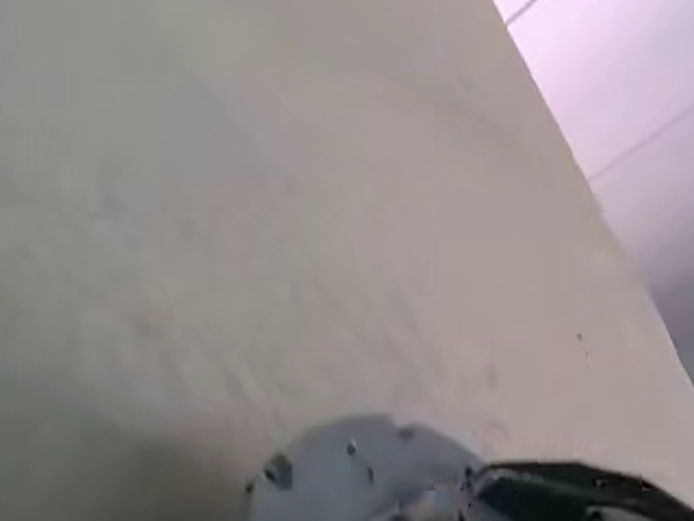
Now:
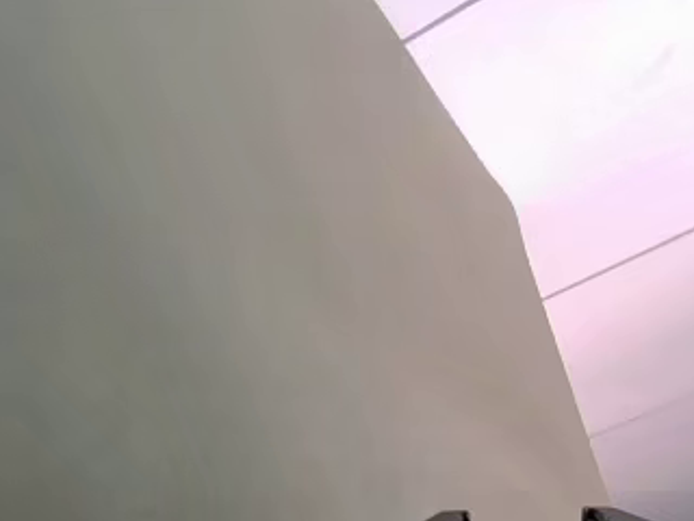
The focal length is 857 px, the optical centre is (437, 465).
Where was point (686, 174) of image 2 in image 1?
out of view
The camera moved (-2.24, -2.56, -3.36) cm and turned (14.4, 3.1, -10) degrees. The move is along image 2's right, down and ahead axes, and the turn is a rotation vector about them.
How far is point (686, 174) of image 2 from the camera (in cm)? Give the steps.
In image 1: out of view, so can't triangulate
Depth by eye ≈ 81.7 cm
